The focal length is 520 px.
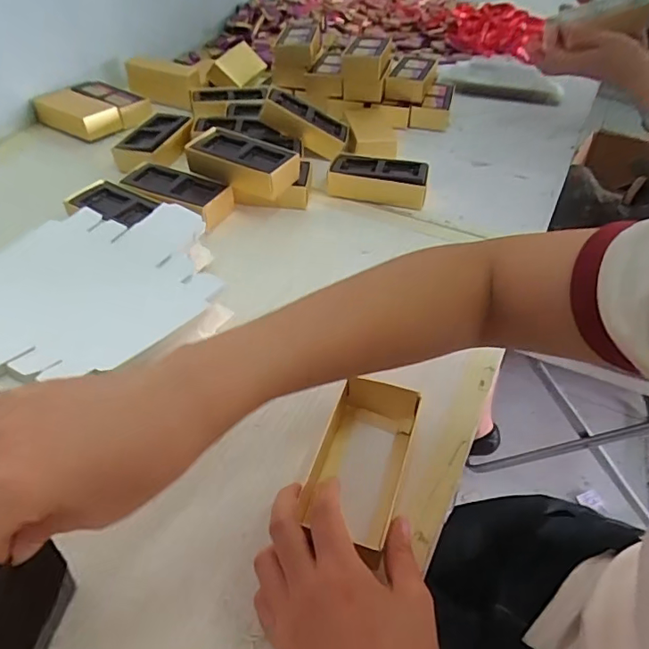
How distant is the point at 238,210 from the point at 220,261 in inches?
3.98

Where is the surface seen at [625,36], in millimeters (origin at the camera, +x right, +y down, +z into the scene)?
(388, -371, 665)

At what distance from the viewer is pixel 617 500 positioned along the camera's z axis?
1126mm

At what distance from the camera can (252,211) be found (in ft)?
1.930

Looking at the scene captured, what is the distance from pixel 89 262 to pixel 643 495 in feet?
4.235

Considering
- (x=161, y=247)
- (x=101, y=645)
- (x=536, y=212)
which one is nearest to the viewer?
(x=101, y=645)

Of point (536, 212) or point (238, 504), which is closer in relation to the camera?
point (238, 504)

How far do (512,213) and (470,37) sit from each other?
634 millimetres

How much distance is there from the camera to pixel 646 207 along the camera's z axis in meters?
0.834

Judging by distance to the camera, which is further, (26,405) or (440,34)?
(440,34)

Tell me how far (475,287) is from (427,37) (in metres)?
0.967

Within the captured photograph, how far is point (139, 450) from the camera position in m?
0.211

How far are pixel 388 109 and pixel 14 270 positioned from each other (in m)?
0.538

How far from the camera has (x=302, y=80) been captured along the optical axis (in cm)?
75.9

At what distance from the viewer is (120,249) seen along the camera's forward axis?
44.9cm

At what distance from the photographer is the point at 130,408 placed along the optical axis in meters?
0.219

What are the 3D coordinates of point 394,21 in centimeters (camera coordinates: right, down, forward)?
(15.2, -66.0, 112.5)

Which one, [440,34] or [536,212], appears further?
[440,34]

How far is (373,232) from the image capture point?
1.850 feet

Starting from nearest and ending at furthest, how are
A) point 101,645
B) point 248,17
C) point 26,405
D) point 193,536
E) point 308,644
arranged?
point 26,405 → point 308,644 → point 101,645 → point 193,536 → point 248,17

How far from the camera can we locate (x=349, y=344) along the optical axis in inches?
10.95

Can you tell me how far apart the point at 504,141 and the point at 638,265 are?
1.749ft

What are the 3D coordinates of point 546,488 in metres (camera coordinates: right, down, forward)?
(0.504, 0.371, 1.170)
